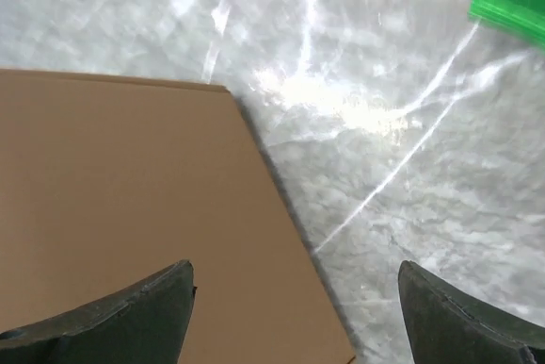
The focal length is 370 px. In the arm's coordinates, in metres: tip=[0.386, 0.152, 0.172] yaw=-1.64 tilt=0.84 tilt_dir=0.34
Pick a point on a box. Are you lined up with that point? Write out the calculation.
Box: at (130, 176)
Going straight down, the gripper lands at: (387, 224)
Gap right in the image ≈ -0.125 m
Gap up in the image ≈ 0.038 m
Image right, in the arm's axes = (cos(yaw), sin(yaw)) = (cos(-1.64), sin(-1.64)) = (-0.069, -0.998)
Image up, in the arm's axes = (-sin(yaw), cos(yaw)) = (0.998, -0.069)
Move = gap right × image right + gap up × image up = -0.125 × (-0.069, -0.998) + 0.038 × (0.998, -0.069) = (0.047, 0.122) m
Target = tip + move = (0.386, 0.152) + (0.047, 0.122) = (0.433, 0.274) m
Length of the move = √(0.047² + 0.122²) = 0.131 m
Lined up (within 0.02 m)? 0.131 ≥ 0.02, so no
